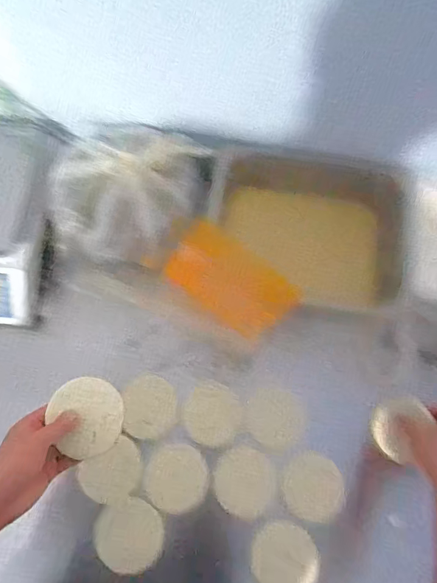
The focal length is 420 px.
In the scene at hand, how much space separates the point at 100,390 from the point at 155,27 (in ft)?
1.797

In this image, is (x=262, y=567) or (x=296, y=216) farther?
(x=296, y=216)

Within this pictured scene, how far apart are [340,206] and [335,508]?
482mm

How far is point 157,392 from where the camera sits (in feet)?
2.195

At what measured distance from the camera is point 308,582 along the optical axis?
580mm

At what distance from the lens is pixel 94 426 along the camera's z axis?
51.3cm

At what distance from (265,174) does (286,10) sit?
0.793 feet

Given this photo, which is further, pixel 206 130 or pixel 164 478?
pixel 206 130

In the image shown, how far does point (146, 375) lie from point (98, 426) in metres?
0.166

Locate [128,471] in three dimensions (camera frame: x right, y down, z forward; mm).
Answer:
(-140, 278, 644)

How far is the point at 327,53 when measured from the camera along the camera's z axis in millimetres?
648

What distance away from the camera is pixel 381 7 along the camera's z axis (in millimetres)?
608

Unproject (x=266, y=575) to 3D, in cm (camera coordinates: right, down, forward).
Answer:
(6.9, 40.3, 59.1)

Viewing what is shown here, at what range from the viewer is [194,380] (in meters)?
0.681

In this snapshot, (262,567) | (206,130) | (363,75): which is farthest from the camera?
(206,130)

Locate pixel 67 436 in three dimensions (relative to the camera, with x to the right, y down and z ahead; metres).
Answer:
(-0.183, 0.175, 0.503)

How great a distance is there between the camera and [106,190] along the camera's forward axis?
1.973 ft

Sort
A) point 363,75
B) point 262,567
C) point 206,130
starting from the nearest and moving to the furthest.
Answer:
point 262,567, point 363,75, point 206,130

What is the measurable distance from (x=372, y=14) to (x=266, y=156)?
0.821 feet

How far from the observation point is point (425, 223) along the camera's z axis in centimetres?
69.6

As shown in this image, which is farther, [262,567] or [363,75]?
[363,75]

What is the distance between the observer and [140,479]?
2.090 ft

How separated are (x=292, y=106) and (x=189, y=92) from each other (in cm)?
17.3
